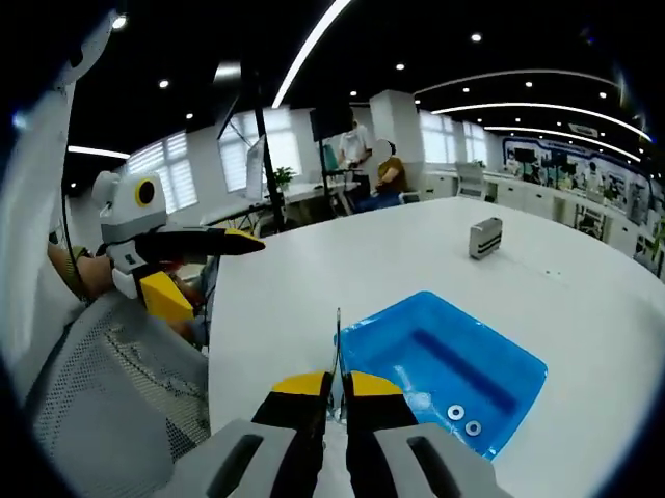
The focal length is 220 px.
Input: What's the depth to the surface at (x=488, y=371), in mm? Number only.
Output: 154
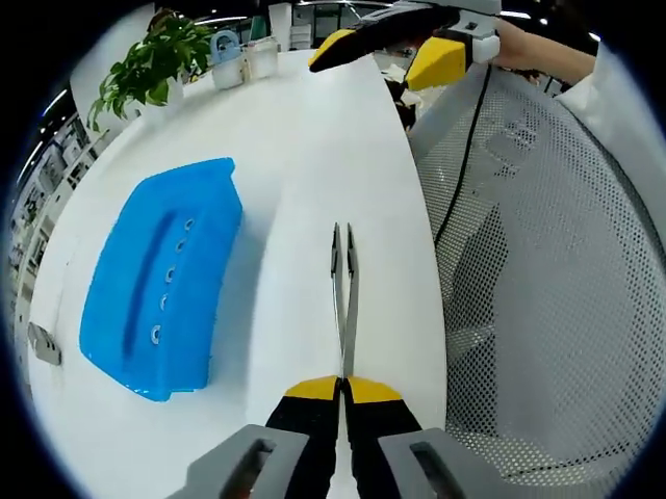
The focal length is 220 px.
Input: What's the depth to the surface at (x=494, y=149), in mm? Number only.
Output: 150
